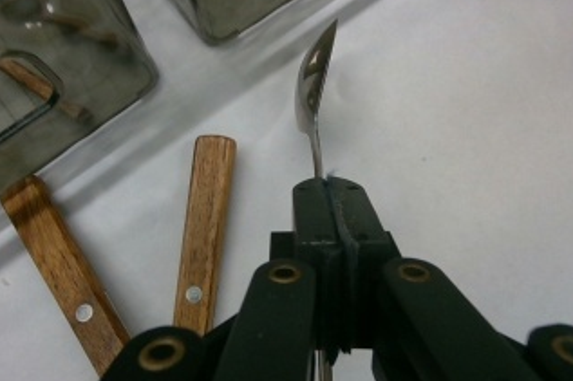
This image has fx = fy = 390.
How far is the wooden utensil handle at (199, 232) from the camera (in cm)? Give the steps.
Actual size: about 1.4 cm
Edges: (185, 231), (222, 236)
Size in pixels = sqrt((222 - 185)^2 + (236 - 231)^2) = 37 px
Depth = focal length * actual size / size in pixels = 390 * 1.4 / 37 = 14.8 cm
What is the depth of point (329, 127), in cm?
17.2
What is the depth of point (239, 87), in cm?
17.5
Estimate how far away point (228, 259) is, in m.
0.16
